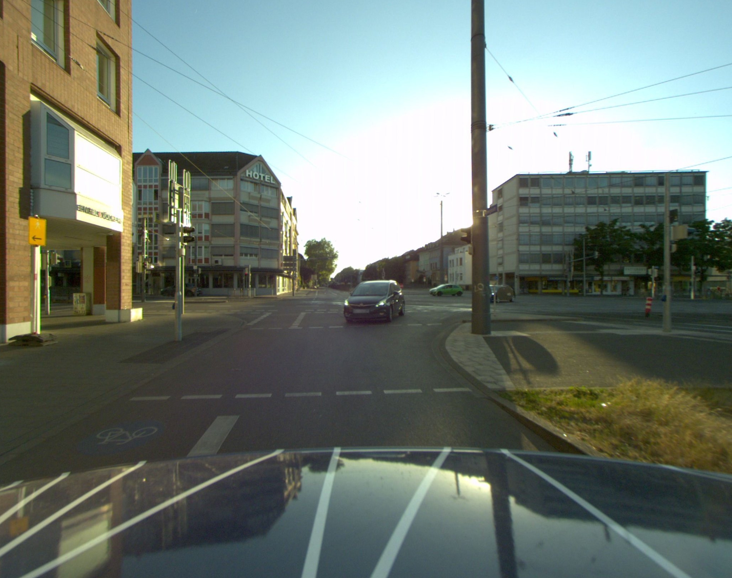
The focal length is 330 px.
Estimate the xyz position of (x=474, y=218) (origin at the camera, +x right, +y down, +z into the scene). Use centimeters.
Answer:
(291, -195, 931)

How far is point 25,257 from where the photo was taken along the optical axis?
7315mm

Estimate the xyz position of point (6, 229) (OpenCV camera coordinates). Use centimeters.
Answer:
(-846, -139, 685)

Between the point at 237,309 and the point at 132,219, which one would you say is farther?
the point at 237,309

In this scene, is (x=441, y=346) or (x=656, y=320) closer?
(x=441, y=346)

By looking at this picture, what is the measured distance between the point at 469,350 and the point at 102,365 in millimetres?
8027

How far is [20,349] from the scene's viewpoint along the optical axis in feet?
21.9

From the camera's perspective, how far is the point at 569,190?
5570 centimetres

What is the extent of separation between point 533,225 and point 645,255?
1821 centimetres

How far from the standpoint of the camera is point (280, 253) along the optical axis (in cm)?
4670

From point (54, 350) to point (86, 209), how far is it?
421cm

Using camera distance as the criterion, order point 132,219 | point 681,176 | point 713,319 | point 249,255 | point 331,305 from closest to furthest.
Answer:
point 132,219
point 713,319
point 331,305
point 249,255
point 681,176

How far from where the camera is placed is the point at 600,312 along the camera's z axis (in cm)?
1906

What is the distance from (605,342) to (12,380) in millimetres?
12769

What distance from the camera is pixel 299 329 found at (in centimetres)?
1188

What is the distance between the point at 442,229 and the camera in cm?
4671

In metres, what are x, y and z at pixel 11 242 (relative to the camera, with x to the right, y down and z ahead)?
(-8.48, -1.10, 6.97)

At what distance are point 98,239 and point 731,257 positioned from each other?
70.4 m

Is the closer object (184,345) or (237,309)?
(184,345)

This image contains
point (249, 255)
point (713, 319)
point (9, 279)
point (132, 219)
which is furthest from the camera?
point (249, 255)

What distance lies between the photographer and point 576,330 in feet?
36.3

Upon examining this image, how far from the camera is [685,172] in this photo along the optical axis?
56.7 m

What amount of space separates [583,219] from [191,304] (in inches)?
2324
